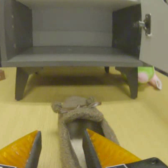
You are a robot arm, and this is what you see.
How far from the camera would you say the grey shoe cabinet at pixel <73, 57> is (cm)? 32.6
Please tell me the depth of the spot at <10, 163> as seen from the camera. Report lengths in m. 0.076
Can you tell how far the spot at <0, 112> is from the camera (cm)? 28.9
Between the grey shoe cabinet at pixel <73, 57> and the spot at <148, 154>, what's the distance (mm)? 295
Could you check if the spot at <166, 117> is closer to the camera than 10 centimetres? no
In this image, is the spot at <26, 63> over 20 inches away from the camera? no
